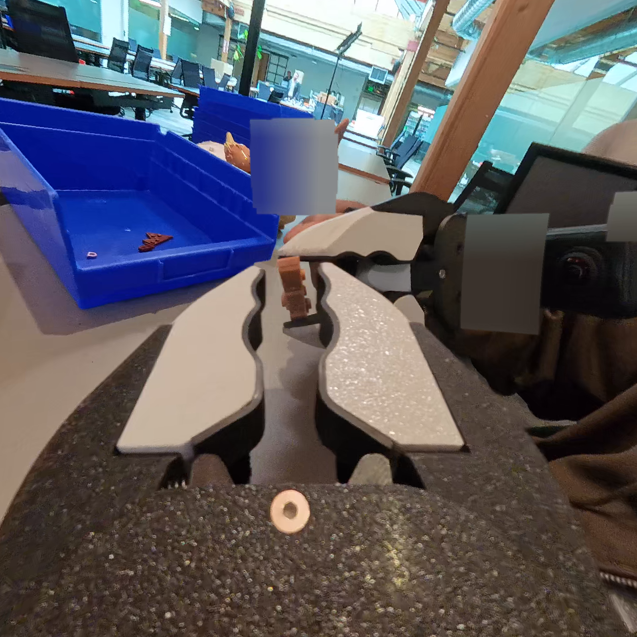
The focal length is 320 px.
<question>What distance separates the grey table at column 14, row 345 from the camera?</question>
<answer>209 millimeters</answer>
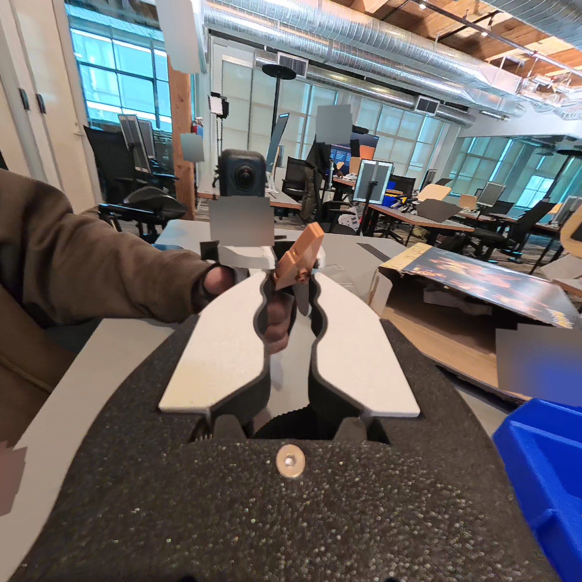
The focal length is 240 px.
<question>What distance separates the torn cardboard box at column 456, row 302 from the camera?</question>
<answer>462 millimeters</answer>
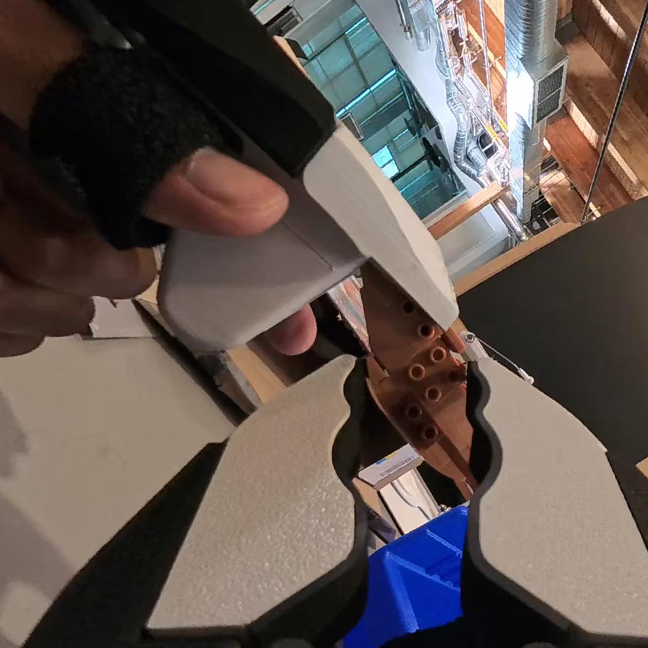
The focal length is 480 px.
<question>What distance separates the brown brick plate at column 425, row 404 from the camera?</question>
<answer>132 millimeters</answer>
